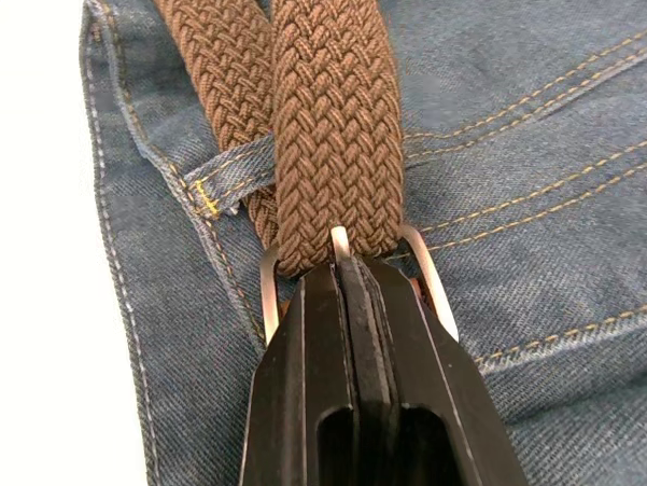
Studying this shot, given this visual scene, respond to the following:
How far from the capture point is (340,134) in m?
0.089

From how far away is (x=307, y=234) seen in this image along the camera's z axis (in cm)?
9.0

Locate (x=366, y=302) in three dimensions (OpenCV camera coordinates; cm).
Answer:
(0.7, 1.0, 7.0)

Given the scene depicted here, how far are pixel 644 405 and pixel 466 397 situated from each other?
0.136ft

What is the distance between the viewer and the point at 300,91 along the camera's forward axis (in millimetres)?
89

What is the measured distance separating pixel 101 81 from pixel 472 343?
0.135 metres

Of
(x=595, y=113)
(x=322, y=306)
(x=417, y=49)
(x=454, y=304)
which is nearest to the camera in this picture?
(x=322, y=306)

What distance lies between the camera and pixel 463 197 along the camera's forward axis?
0.105 m

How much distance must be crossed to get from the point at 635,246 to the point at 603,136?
0.110 feet

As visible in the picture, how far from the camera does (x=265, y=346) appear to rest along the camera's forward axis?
0.091m

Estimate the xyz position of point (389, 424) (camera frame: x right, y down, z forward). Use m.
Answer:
(0.009, 0.025, 0.058)

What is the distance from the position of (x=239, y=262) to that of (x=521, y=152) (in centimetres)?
7.8

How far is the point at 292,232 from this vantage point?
91mm

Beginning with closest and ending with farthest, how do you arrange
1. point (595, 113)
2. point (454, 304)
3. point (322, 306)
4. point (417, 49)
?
1. point (322, 306)
2. point (454, 304)
3. point (595, 113)
4. point (417, 49)

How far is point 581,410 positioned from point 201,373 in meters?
0.075

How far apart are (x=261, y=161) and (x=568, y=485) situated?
0.087 meters

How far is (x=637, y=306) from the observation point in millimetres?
83

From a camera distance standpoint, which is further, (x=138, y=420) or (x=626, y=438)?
(x=138, y=420)

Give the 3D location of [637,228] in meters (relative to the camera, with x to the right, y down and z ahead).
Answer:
(0.071, -0.003, 0.094)

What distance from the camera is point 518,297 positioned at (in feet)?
0.289

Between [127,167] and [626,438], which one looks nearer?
[626,438]

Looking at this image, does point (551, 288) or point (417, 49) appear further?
point (417, 49)

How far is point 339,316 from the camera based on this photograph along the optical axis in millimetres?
67
